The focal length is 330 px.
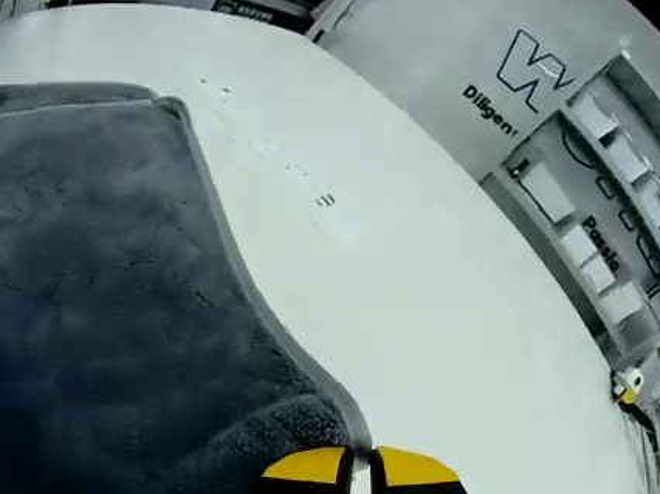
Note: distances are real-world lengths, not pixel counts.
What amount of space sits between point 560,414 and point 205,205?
1.519ft

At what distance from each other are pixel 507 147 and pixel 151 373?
8.291ft

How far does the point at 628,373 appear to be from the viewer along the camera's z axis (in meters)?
0.525

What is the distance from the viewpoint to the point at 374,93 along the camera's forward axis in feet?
2.587

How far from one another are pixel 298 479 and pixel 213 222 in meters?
0.163

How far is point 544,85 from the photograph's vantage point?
70.29 inches

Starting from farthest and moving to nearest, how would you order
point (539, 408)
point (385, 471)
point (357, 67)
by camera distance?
point (357, 67) > point (539, 408) > point (385, 471)

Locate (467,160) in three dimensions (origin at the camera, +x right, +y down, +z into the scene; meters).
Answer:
(1.024, -0.692, 2.298)

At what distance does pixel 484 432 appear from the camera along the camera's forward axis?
220 millimetres

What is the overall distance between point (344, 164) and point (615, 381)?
2.704 ft

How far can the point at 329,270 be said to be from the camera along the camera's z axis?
0.820ft

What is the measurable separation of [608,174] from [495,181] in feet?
2.929

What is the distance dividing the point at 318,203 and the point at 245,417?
0.216 m

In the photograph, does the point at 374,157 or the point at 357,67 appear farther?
the point at 357,67

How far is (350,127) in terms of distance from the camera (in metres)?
0.493

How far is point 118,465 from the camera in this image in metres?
0.089

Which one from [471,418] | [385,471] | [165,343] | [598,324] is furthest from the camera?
[598,324]

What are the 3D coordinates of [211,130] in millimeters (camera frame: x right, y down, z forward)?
(-115, -116, 292)

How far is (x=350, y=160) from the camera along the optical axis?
1.338 ft

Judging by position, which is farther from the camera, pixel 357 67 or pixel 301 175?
pixel 357 67

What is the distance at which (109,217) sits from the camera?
0.160 meters

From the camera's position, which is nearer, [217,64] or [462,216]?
[217,64]

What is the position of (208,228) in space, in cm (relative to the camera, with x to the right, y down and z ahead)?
(-7.4, -1.3, 19.1)
